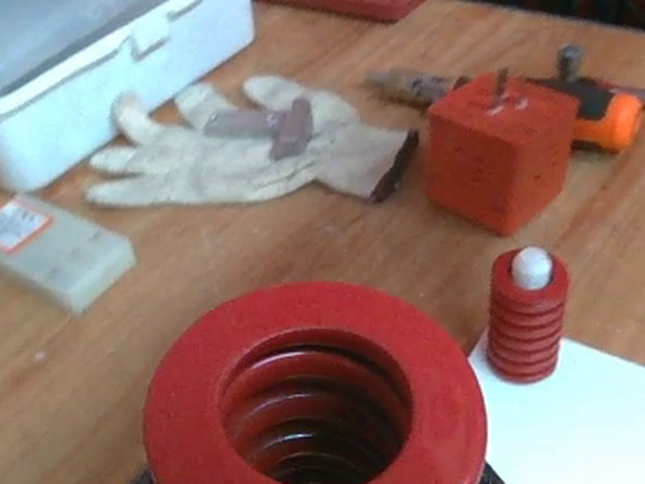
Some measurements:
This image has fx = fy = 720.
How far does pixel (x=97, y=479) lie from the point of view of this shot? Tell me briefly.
The camera's distance to pixel (x=97, y=479) comes out to 11.8 inches.
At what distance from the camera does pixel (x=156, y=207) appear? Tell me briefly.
Looking through the camera, pixel (x=156, y=207) is about 17.3 inches away.
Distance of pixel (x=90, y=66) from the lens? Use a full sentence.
From where the picture was taken, pixel (x=90, y=66) is about 18.0 inches away.
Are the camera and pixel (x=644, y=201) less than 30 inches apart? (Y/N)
Y.
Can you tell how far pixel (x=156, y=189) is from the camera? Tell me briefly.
The distance from the camera to pixel (x=156, y=189) is 17.5 inches.
